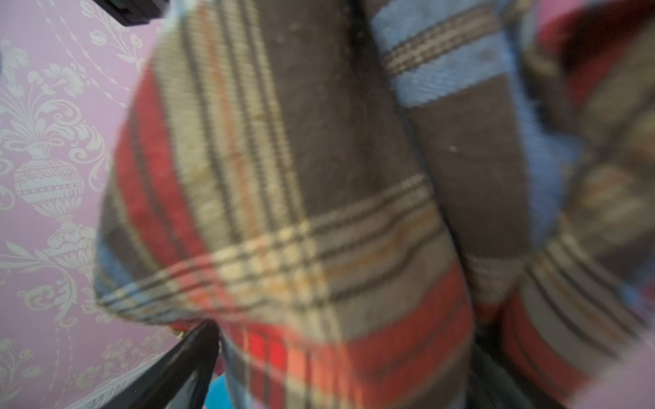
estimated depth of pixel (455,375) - 2.5 in
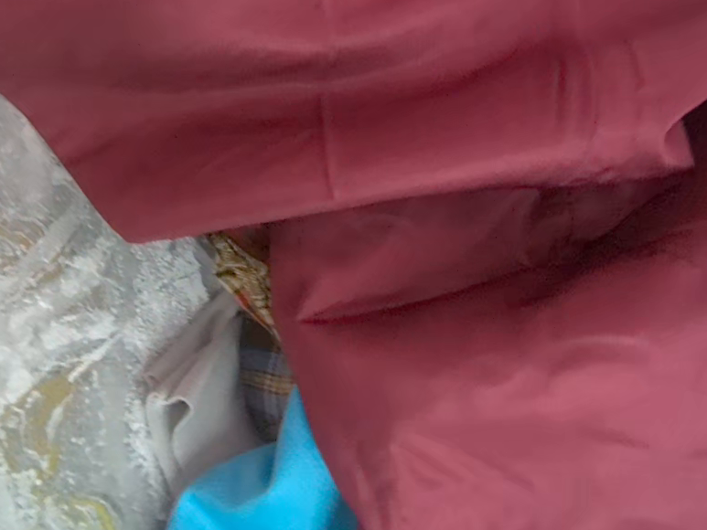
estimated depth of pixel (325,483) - 7.7 in
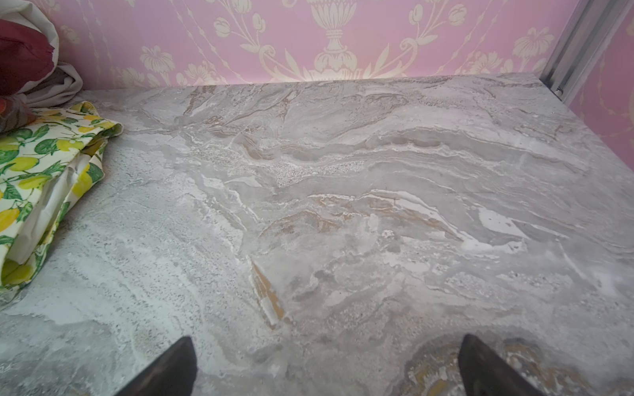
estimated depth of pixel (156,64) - 16.8 in
